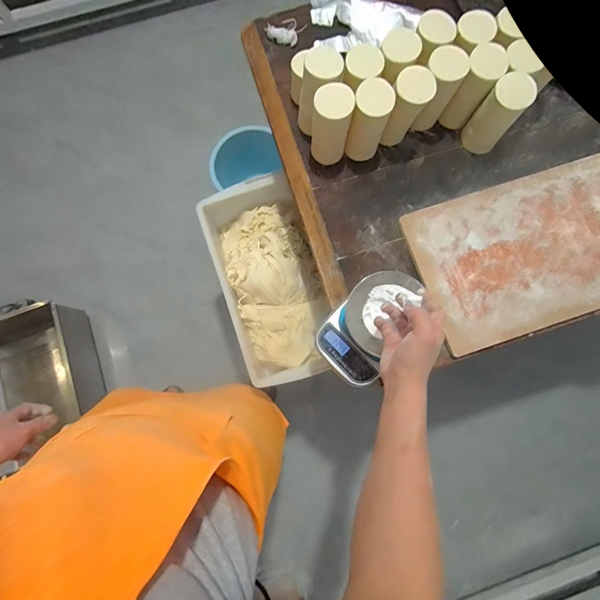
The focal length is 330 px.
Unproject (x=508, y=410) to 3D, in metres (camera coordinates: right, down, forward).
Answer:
(0.855, 0.454, 1.362)

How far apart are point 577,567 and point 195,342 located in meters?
1.617

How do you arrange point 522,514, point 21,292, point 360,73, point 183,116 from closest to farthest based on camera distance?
point 360,73 < point 522,514 < point 21,292 < point 183,116

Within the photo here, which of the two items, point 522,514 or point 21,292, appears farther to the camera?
point 21,292

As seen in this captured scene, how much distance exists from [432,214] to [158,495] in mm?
653

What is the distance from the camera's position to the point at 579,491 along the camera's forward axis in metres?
1.388

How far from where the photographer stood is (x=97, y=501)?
27.0 centimetres

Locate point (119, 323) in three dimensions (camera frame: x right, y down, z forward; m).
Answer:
(-0.785, 0.101, 1.447)

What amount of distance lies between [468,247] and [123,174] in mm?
1589

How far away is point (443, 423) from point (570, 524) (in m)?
0.607

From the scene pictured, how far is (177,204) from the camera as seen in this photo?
62.48 inches

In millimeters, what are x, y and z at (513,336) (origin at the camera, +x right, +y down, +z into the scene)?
(413, 70, 643)

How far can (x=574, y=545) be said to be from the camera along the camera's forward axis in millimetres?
1241

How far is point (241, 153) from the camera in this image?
1.212 m

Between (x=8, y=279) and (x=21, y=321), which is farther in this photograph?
(x=8, y=279)

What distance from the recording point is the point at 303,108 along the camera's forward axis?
69.0 cm

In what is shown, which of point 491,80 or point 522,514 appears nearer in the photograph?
point 491,80

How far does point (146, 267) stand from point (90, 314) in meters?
0.309

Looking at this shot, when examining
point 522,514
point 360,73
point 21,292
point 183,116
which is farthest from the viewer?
point 183,116

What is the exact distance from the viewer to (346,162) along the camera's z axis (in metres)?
0.716

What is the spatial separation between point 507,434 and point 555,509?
1.311 ft

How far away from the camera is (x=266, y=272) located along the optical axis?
2.746 ft

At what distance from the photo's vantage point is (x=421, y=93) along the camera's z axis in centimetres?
59.7
